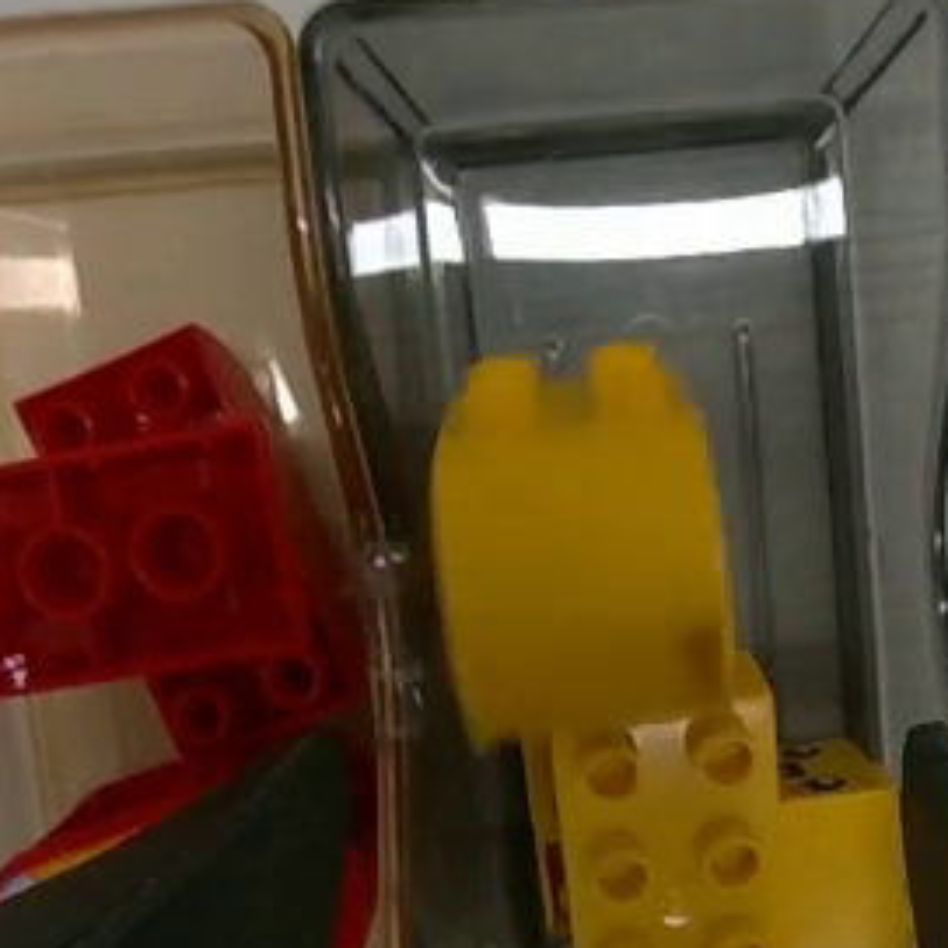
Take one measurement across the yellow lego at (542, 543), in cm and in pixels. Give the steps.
Real span: about 3.4 cm
Opposite edges: (436, 557), (721, 522)
Apparent span = sqrt((721 - 436)^2 + (557 - 522)^2) = 287 px
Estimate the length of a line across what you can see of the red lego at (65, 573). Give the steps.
Real span: about 3.1 cm
Opposite edges: (44, 459), (86, 682)
Apparent span = sqrt((86 - 44)^2 + (682 - 459)^2) = 227 px
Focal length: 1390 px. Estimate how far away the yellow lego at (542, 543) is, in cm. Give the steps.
Distance = focal length * real span / apparent span = 1390 * 3.4 / 287 = 16.5 cm
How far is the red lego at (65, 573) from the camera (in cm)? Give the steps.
Distance = focal length * real span / apparent span = 1390 * 3.1 / 227 = 19.0 cm
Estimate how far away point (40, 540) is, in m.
0.185
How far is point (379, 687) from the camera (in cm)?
19.5
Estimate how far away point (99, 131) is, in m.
0.204
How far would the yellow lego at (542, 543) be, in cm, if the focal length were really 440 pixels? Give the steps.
Distance = focal length * real span / apparent span = 440 * 3.4 / 287 = 5.2 cm
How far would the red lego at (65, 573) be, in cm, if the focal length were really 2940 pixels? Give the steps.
Distance = focal length * real span / apparent span = 2940 * 3.1 / 227 = 40.1 cm
